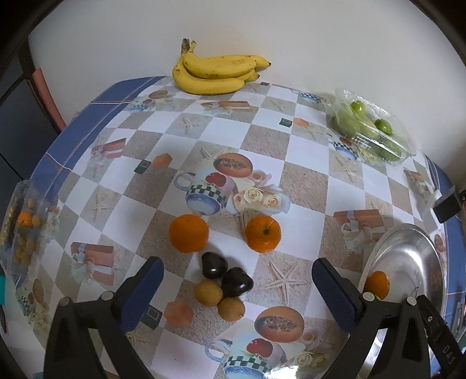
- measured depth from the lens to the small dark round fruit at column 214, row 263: 16.1 cm.
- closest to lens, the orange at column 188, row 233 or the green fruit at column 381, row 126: The orange.
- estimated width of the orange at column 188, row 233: 3.9 cm.
